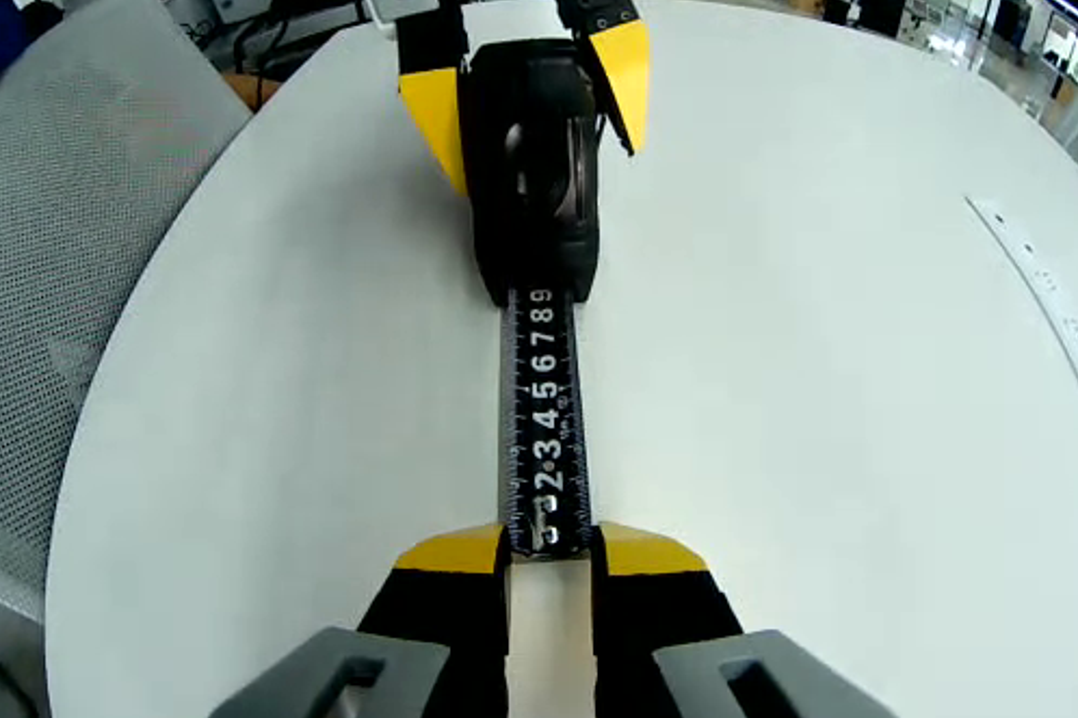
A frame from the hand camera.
Edge to edge, the tape measure at pixel <542, 396> spans 24mm.
From the lens, the tape measure at pixel <542, 396> is about 138mm away.
